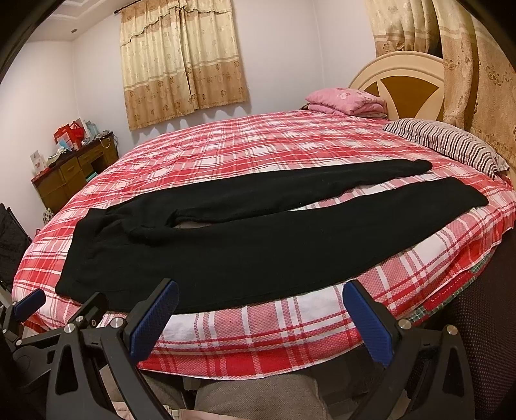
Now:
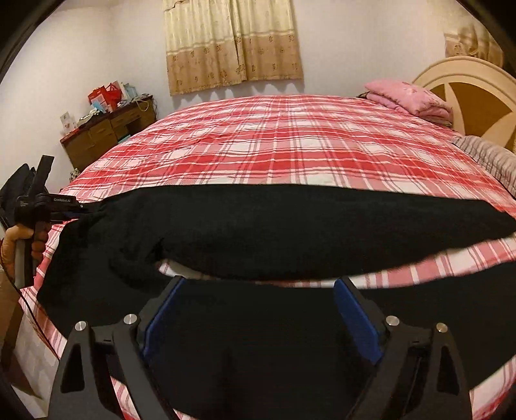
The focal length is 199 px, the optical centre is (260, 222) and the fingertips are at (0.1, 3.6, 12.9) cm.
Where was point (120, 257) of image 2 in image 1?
[144, 229]
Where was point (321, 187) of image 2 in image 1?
[270, 172]
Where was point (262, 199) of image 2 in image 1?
[235, 182]
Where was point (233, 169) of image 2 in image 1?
[208, 174]
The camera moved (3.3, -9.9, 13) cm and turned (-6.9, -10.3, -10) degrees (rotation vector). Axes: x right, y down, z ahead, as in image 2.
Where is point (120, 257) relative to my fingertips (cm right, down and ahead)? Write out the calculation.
Match in image 1: (144, 229)
Lens distortion: too large to triangulate
Depth ≈ 19.8 cm
Right of the camera ≈ -17.2 cm
Down from the camera ≈ 4.4 cm
Offset = (right, down, depth) - fingertips = (-17.2, 4.4, 19.8) - (0.1, 3.6, 12.9) = (-17.3, 0.8, 6.9) cm
Would closing now pinch that exact spot? no
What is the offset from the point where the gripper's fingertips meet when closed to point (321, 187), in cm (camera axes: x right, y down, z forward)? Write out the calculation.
Match in image 1: (270, 172)
Lens distortion: small
Without the rotation = (270, 172) rotated by (6.9, 10.3, 10) degrees = (319, 150)
Parallax in y = 150 - 187 = -37 px
Pixels from centre = 150 - 222 = -72 px
Depth = (focal length × move down - pixels from centre × move ahead) / parallax = (199 × (-9.9) - (-72) × 13) / (-37) = (-1970.1 - (-936)) / (-37) = -1034.1 / (-37) = 27.9 cm
Right of the camera ≈ 9.0 cm
Down from the camera ≈ -5.1 cm
Offset = (right, down, depth) - fingertips = (9.0, -5.1, 27.9) - (0.1, 3.6, 12.9) = (8.9, -8.7, 15.0) cm
Would closing now pinch that exact spot? no
